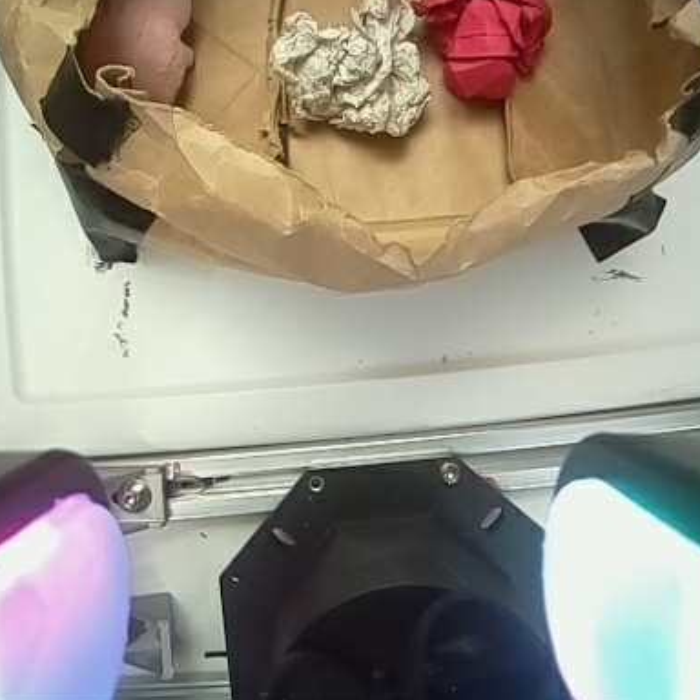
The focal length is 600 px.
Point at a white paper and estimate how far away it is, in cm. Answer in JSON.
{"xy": [352, 64], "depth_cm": 24.6}
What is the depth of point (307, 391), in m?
0.281
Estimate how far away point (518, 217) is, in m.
0.160
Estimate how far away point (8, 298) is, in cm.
29.0
